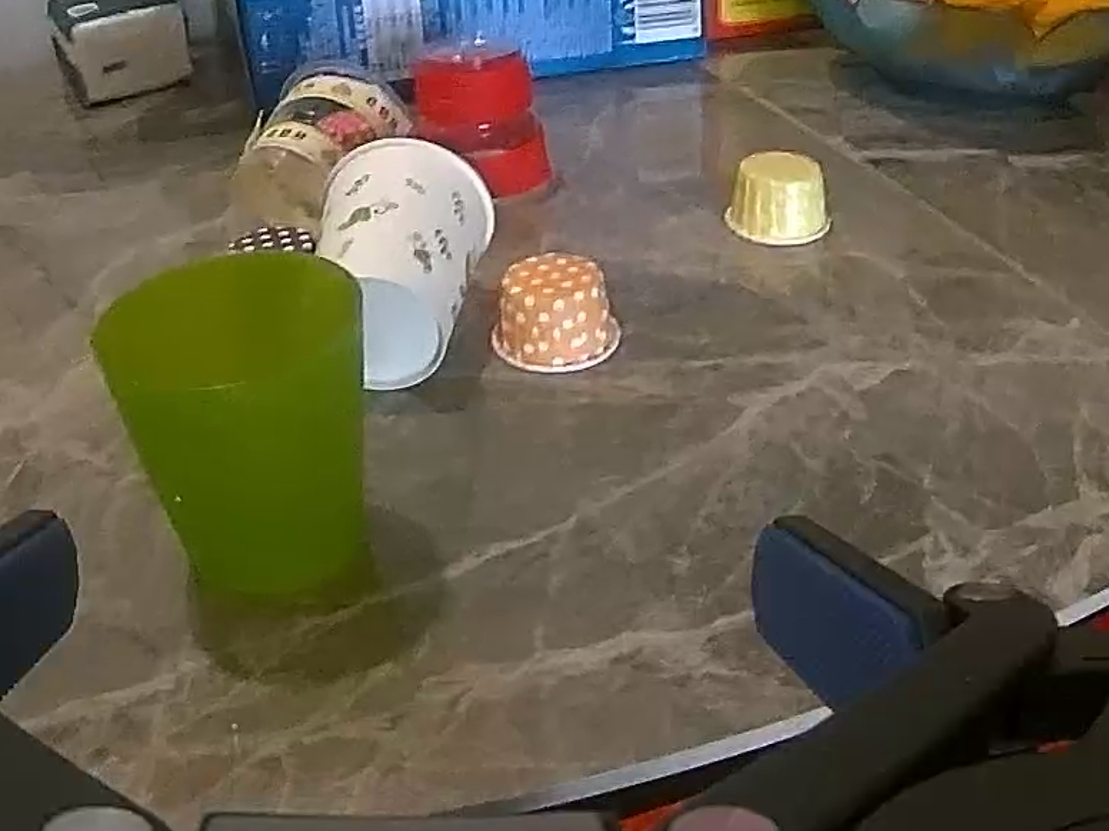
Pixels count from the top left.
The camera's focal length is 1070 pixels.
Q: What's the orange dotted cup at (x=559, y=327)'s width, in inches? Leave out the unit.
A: 1.7
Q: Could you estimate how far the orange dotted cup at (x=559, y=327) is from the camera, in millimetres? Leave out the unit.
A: 390
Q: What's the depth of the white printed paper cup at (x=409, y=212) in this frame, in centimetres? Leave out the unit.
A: 39.2
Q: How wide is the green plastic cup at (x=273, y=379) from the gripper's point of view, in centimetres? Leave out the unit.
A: 6.4
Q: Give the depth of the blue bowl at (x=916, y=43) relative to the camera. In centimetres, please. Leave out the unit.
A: 54.9
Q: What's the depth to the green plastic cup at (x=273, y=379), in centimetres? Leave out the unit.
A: 26.1
